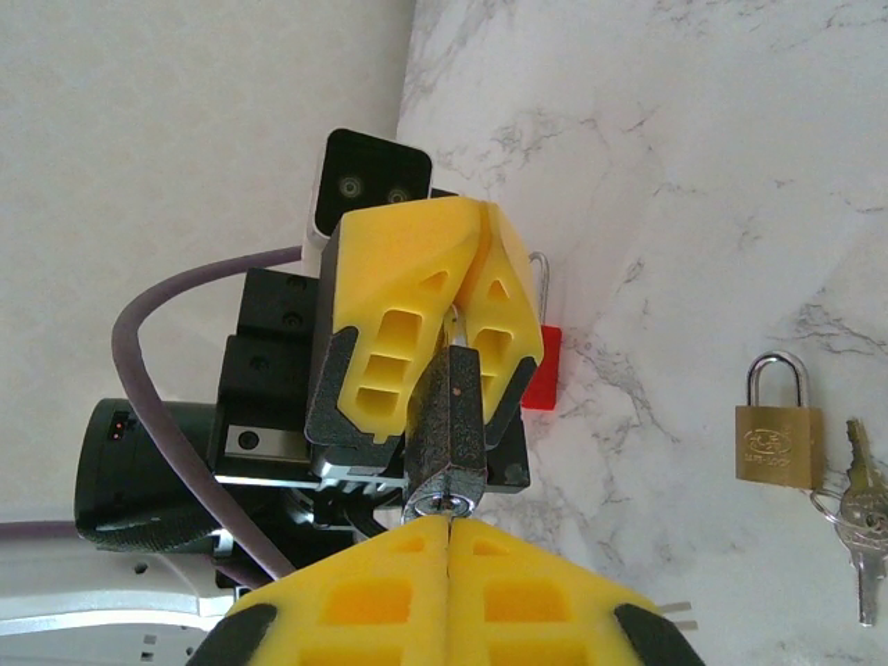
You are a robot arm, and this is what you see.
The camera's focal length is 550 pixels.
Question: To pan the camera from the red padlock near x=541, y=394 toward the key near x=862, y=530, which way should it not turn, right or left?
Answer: Left

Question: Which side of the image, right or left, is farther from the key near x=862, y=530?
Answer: Left

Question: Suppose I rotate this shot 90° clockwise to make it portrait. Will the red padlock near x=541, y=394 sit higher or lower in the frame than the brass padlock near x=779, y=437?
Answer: Higher

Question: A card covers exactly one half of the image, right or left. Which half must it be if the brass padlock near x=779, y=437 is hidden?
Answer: Right

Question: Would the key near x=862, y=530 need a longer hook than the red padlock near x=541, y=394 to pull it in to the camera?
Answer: No

